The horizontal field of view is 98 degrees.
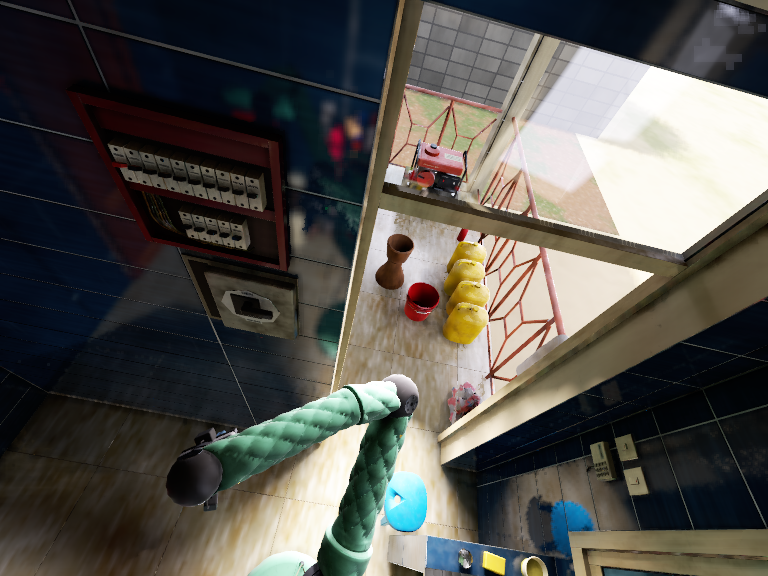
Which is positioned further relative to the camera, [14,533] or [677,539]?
[14,533]

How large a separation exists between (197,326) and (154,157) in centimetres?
72.4

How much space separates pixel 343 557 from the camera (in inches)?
32.36

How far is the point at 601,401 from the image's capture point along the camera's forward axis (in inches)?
48.42

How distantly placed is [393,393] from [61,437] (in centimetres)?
251.2

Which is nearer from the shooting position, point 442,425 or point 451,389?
point 442,425

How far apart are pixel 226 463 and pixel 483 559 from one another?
4.615 ft

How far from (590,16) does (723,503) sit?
4.212 feet

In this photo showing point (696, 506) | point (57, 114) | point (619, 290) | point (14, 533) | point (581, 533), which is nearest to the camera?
point (57, 114)

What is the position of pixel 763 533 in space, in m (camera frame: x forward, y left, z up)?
(0.837, -0.948, -0.613)

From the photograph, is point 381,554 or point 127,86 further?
point 381,554

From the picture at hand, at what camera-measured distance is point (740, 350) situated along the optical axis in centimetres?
87.5

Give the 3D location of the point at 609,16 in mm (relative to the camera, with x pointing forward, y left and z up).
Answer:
(395, -266, 320)

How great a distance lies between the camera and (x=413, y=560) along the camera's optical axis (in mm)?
1578

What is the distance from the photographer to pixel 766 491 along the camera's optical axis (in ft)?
2.80

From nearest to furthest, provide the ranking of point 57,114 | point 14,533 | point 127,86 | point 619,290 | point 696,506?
point 127,86, point 57,114, point 696,506, point 14,533, point 619,290

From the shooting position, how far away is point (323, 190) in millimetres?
646

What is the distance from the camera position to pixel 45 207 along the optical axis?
78.9cm

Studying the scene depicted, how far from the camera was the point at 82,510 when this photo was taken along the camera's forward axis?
76.38 inches

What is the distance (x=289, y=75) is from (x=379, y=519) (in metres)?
2.48

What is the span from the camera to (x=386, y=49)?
0.45 metres

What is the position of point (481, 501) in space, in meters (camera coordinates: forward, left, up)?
(2.287, -0.665, -1.457)

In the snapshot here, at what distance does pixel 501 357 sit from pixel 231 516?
8.513 feet
